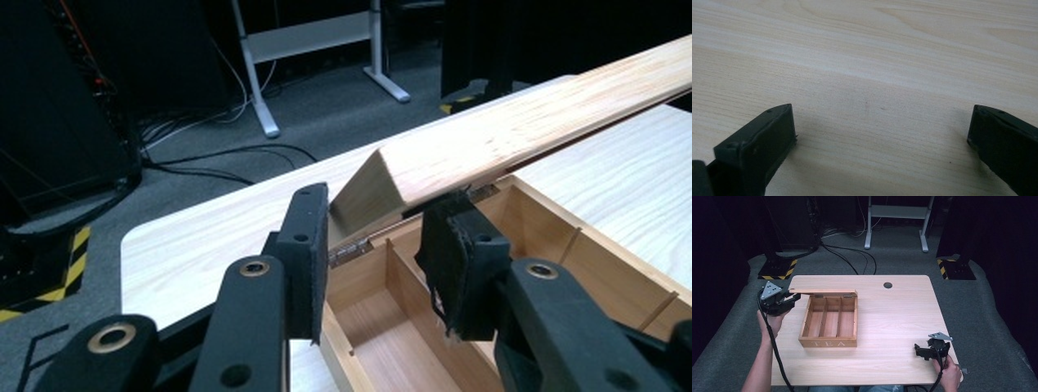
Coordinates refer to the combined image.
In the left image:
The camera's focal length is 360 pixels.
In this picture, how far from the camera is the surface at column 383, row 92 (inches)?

roughly 83.1 inches

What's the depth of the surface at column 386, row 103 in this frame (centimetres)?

roughly 200.2 centimetres

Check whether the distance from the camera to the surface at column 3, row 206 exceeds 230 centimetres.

no

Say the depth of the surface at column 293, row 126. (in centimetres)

roughly 188.9 centimetres

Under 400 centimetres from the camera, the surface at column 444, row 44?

yes

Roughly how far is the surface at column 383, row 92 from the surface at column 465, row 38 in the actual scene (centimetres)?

roughly 62.1 centimetres

